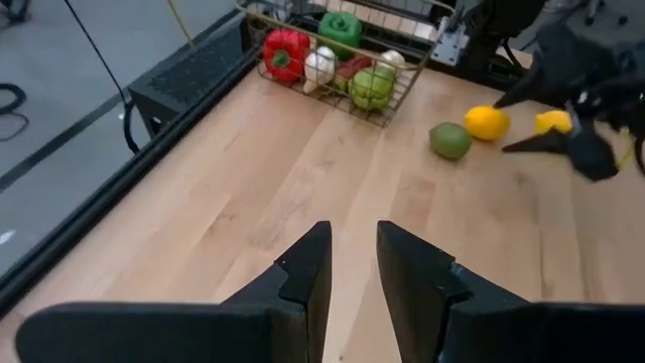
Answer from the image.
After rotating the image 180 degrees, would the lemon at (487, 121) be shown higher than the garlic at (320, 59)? yes
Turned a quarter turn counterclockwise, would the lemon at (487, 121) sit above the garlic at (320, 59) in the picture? yes
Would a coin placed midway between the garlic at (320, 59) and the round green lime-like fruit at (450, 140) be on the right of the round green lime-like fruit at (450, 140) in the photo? no
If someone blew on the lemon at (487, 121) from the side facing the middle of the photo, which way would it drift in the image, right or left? right
